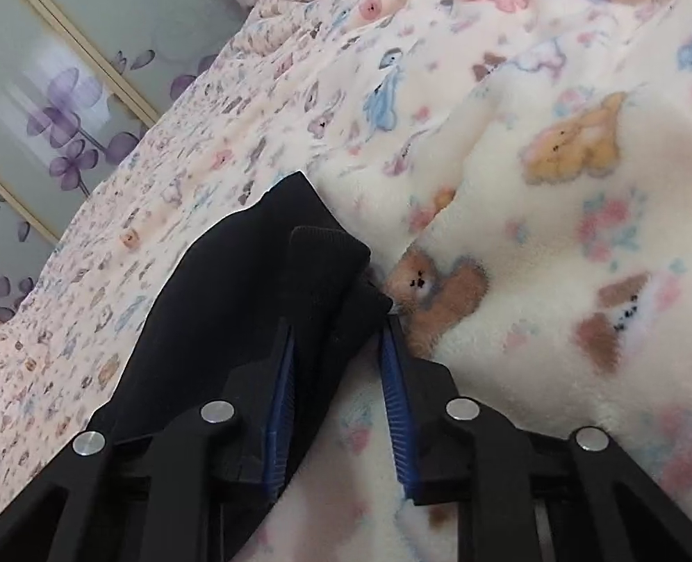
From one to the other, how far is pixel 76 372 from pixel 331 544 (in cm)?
35.7

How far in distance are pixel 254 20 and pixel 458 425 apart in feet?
3.645

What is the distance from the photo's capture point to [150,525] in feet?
0.176

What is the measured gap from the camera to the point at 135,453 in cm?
7.3

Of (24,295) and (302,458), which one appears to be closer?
(302,458)

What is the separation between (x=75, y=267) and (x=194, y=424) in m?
0.998

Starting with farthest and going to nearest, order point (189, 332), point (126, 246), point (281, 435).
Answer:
1. point (126, 246)
2. point (189, 332)
3. point (281, 435)

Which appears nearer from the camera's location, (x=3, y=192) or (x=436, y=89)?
(x=436, y=89)

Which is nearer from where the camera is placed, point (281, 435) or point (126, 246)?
point (281, 435)

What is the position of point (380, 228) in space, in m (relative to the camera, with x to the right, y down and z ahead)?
(0.014, -0.021, 0.171)

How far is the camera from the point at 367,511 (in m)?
0.108

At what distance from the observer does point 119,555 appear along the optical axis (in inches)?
2.21

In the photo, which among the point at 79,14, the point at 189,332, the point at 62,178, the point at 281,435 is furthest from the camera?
the point at 62,178

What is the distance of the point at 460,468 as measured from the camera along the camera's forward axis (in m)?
0.070

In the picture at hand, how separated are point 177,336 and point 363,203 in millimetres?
100

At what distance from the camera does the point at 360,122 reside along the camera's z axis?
0.770ft

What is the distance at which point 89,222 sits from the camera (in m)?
1.013

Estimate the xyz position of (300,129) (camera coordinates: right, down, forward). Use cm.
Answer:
(-3.5, -11.5, 31.4)

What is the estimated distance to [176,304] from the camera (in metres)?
0.181

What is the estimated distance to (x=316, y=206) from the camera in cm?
18.5

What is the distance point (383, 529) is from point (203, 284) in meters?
0.123

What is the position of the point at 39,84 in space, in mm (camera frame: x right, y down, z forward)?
(-1523, -909, 1554)

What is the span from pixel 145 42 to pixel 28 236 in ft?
3.938
